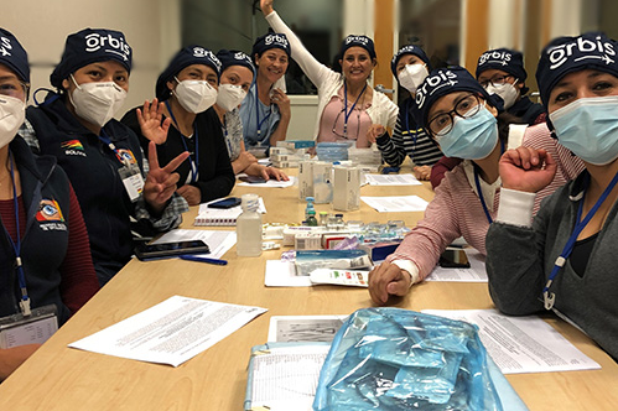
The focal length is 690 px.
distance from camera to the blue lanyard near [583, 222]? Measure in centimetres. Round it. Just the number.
120
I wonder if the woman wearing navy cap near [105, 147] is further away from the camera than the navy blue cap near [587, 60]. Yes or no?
Yes.
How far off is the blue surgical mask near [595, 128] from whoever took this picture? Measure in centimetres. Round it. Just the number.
118
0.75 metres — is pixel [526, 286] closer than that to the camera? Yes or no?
No.
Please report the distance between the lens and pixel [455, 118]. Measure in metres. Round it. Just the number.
1.54
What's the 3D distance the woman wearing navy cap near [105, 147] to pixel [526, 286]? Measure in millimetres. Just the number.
1175
